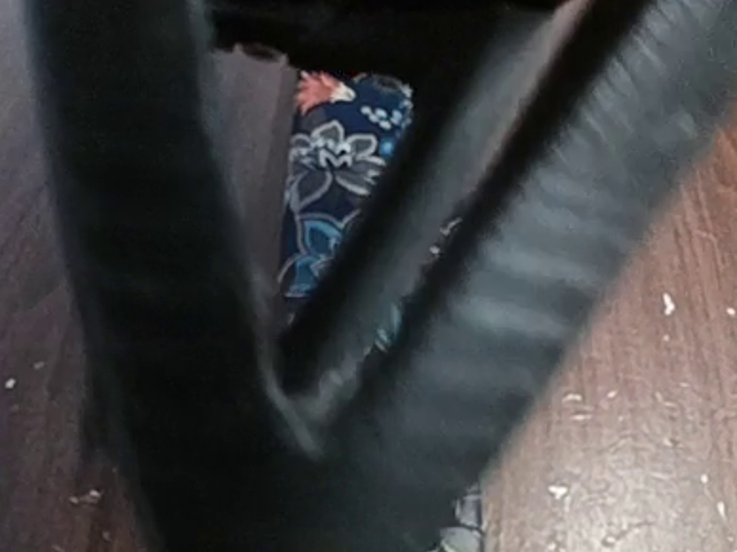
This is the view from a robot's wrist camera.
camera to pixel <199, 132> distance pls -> Pixel <199, 132> appears at a camera distance of 31 millimeters.
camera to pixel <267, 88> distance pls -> Pixel <267, 88> appears at a camera distance of 209 millimeters.
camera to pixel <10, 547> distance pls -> Pixel <10, 547> appears at a camera distance of 105 millimeters.
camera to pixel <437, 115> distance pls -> Pixel <437, 115> appears at a camera distance of 90 millimeters.
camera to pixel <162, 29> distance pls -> Pixel <162, 29> appears at a camera distance of 29 millimeters.
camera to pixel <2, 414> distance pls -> Pixel <2, 414> appears at a camera distance of 122 millimeters.
